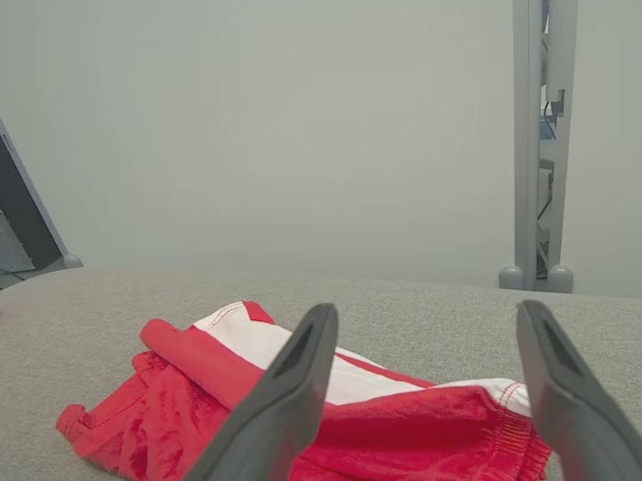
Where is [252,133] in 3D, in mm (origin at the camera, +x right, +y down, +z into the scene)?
(-102, -166, 744)

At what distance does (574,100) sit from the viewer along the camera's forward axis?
0.523 m

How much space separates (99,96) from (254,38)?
310 millimetres

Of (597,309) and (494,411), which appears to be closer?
(494,411)

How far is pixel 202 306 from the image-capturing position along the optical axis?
46.2 cm

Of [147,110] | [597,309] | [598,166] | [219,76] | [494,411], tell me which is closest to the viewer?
[494,411]

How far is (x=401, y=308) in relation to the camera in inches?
15.26

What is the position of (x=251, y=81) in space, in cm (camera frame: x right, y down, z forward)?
(-9.8, -23.3, 70.9)

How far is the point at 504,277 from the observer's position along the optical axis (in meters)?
0.650

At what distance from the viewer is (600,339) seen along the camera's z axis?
0.290 meters

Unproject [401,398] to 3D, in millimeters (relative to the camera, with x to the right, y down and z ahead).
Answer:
(37, 74, 200)

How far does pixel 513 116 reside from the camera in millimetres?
562

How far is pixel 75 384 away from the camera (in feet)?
1.226

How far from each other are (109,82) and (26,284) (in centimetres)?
36.0

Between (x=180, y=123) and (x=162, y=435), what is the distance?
24.59 inches

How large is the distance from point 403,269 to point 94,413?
1.618 feet

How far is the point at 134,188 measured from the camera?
896mm

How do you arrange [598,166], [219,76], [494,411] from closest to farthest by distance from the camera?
[494,411], [598,166], [219,76]

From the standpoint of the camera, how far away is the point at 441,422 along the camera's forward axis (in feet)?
0.630

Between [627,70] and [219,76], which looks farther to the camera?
[219,76]

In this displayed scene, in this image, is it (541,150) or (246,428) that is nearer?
(246,428)

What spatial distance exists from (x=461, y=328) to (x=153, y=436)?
0.719 feet

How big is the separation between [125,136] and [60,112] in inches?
5.24
